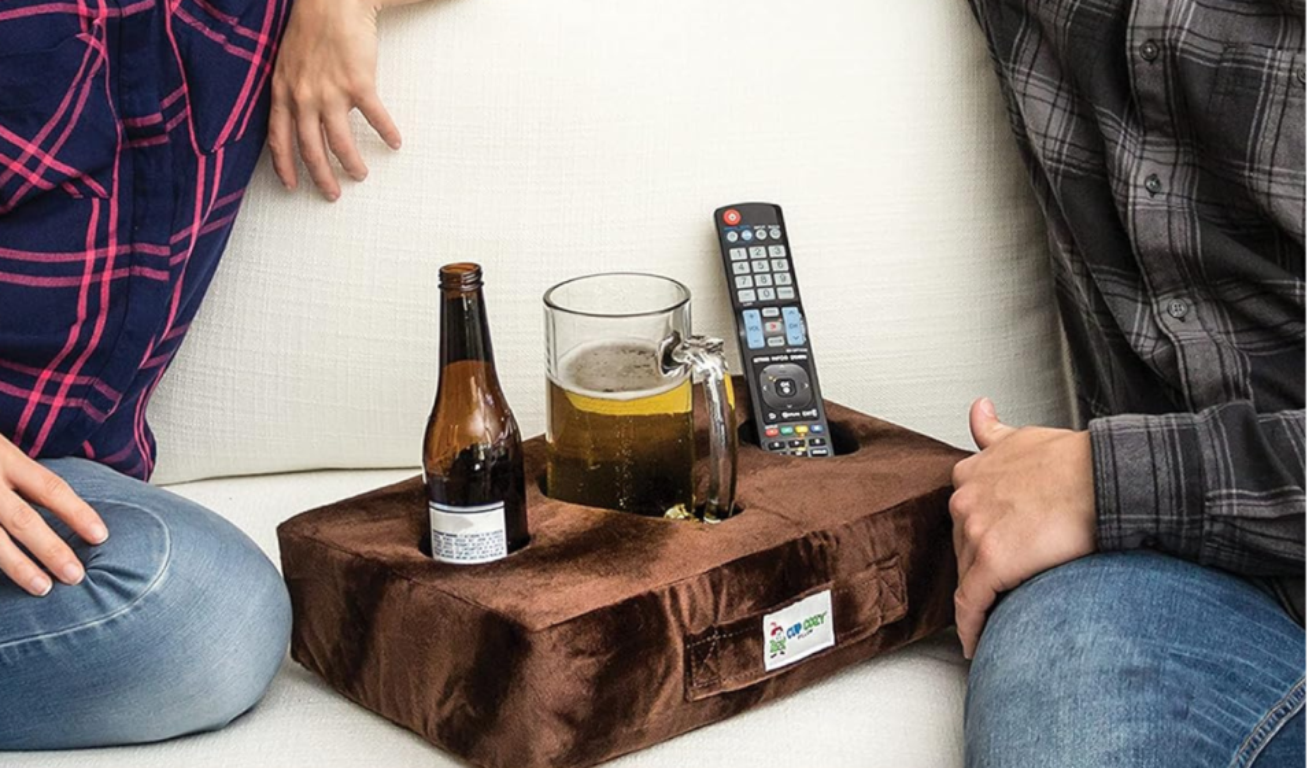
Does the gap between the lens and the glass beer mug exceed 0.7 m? Yes.
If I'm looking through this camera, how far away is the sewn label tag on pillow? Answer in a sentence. As far as I can tell, the sewn label tag on pillow is 1.58 m from the camera.
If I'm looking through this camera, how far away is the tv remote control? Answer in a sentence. Looking through the camera, the tv remote control is about 1.76 m away.
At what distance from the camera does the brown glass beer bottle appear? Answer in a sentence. The brown glass beer bottle lies at roughly 1.55 m from the camera.
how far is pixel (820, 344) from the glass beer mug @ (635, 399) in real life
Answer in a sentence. The glass beer mug @ (635, 399) and pixel (820, 344) are 0.27 m apart.
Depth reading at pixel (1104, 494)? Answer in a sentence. From where the picture was taken, pixel (1104, 494) is about 1.54 m away.
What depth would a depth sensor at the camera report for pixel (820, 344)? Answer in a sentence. The distance between the lens and pixel (820, 344) is 1.82 m.
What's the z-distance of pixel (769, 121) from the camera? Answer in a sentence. The estimated depth of pixel (769, 121) from the camera is 1.80 m.
